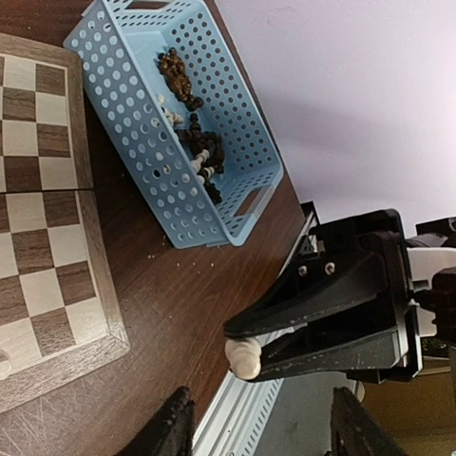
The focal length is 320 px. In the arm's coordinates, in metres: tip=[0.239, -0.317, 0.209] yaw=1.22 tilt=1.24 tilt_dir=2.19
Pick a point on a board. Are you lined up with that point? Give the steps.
Board: pixel (30, 289)
Spot straight below the gripper: (46, 371)
Error right in the picture ~ -0.024 m
Error up in the picture ~ 0.054 m
Picture right, in the arm's axes = (cos(yaw), sin(yaw)) = (cos(1.22), sin(1.22)) = (0.344, 0.939)
Picture up, in the arm's axes = (-sin(yaw), cos(yaw)) = (-0.939, 0.344)
Move = error right * picture right + error up * picture up = -0.024 * (0.344, 0.939) + 0.054 * (-0.939, 0.344) = (-0.059, -0.004) m
New position = tip + move = (0.239, -0.317) + (-0.059, -0.004) = (0.180, -0.321) m
Distance to move = sqrt((-0.059)**2 + (-0.004)**2) = 0.059 m
Lined up (within 0.02 m)? 0.059 >= 0.02, so no
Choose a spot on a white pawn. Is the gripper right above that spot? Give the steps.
White pawn: pixel (242, 351)
Spot straight below the gripper: (46, 371)
Error right in the picture ~ 0.016 m
Error up in the picture ~ 0.020 m
Picture right, in the arm's axes = (cos(yaw), sin(yaw)) = (cos(1.22), sin(1.22)) = (0.344, 0.939)
Picture up, in the arm's axes = (-sin(yaw), cos(yaw)) = (-0.939, 0.344)
Move = error right * picture right + error up * picture up = 0.016 * (0.344, 0.939) + 0.020 * (-0.939, 0.344) = (-0.013, 0.022) m
New position = tip + move = (0.239, -0.317) + (-0.013, 0.022) = (0.226, -0.295) m
Distance to move = sqrt((-0.013)**2 + 0.022**2) = 0.026 m
Lined up (within 0.02 m)? 0.026 >= 0.02, so no
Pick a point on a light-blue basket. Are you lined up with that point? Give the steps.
Light-blue basket: pixel (117, 40)
Spot straight below the gripper: (46, 371)
Error right in the picture ~ -0.055 m (measured in the arm's xy plane; from this camera angle, the point appears right of the landing spot)
Error up in the picture ~ 0.261 m
Picture right, in the arm's axes = (cos(yaw), sin(yaw)) = (cos(1.22), sin(1.22)) = (0.344, 0.939)
Picture up, in the arm's axes = (-sin(yaw), cos(yaw)) = (-0.939, 0.344)
Move = error right * picture right + error up * picture up = -0.055 * (0.344, 0.939) + 0.261 * (-0.939, 0.344) = (-0.264, 0.038) m
New position = tip + move = (0.239, -0.317) + (-0.264, 0.038) = (-0.025, -0.279) m
Distance to move = sqrt((-0.264)**2 + 0.038**2) = 0.267 m
Lined up (within 0.02 m)? 0.267 >= 0.02, so no
